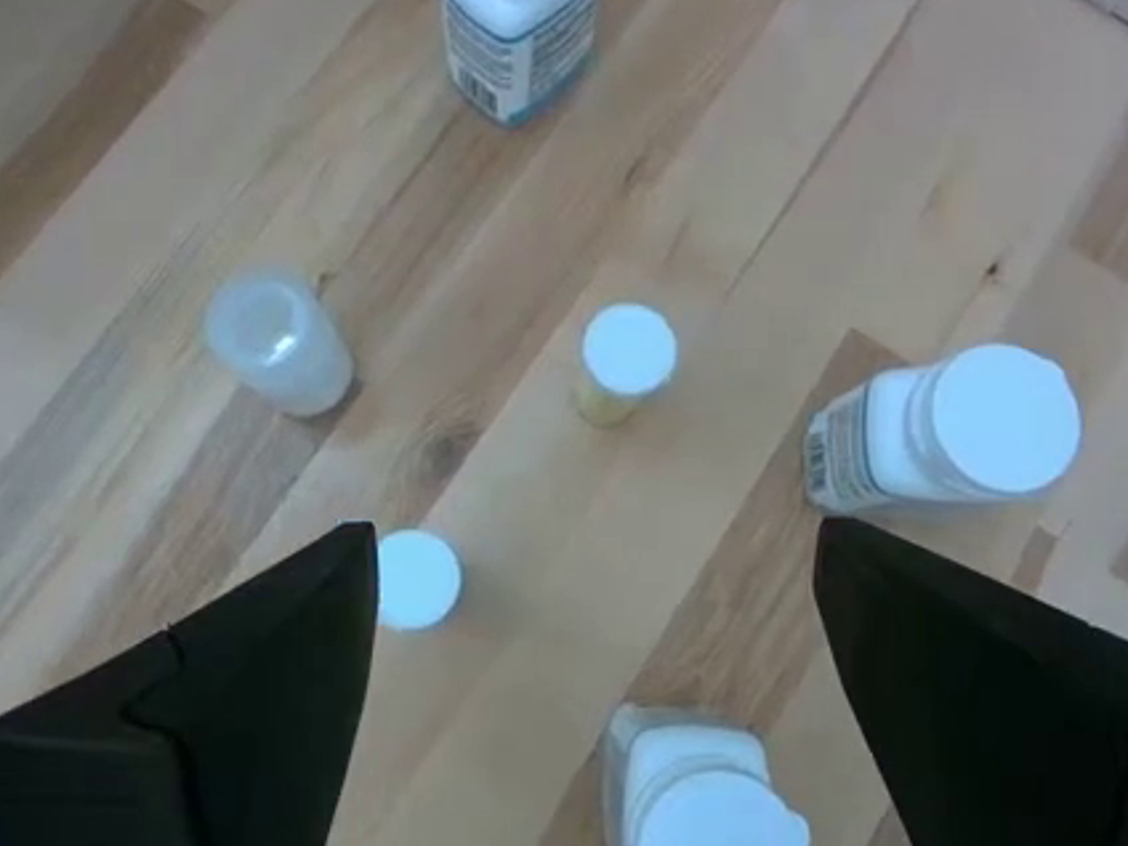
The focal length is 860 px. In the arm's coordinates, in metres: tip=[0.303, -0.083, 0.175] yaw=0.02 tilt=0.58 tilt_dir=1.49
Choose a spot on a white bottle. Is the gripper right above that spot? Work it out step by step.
White bottle: pixel (703, 802)
Going straight down, the gripper lands at: (516, 594)
Gap right in the picture ≈ 0.038 m
Gap up in the picture ≈ -0.049 m
Picture right, in the arm's axes = (cos(yaw), sin(yaw)) = (cos(0.02), sin(0.02)) = (1.000, 0.020)
Picture up, in the arm's axes = (-sin(yaw), cos(yaw)) = (-0.020, 1.000)
Move = gap right × picture right + gap up × picture up = 0.038 × (1.000, 0.020) + (-0.049) × (-0.020, 1.000) = (0.039, -0.048) m
New position = tip + move = (0.303, -0.083) + (0.039, -0.048) = (0.342, -0.131) m
Length of the move = √(0.039² + (-0.048)²) = 0.062 m
Lined up (within 0.02 m)? 0.062 ≥ 0.02, so no
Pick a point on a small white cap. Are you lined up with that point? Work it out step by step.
Small white cap: pixel (419, 583)
Going straight down, the gripper lands at: (516, 594)
Gap right in the picture ≈ -0.029 m
Gap up in the picture ≈ 0.002 m
Picture right, in the arm's axes = (cos(yaw), sin(yaw)) = (cos(0.02), sin(0.02)) = (1.000, 0.020)
Picture up, in the arm's axes = (-sin(yaw), cos(yaw)) = (-0.020, 1.000)
Move = gap right × picture right + gap up × picture up = -0.029 × (1.000, 0.020) + 0.002 × (-0.020, 1.000) = (-0.029, 0.001) m
New position = tip + move = (0.303, -0.083) + (-0.029, 0.001) = (0.274, -0.082) m
Length of the move = √((-0.029)² + 0.001²) = 0.029 m
Lined up (within 0.02 m)? 0.029 ≥ 0.02, so no
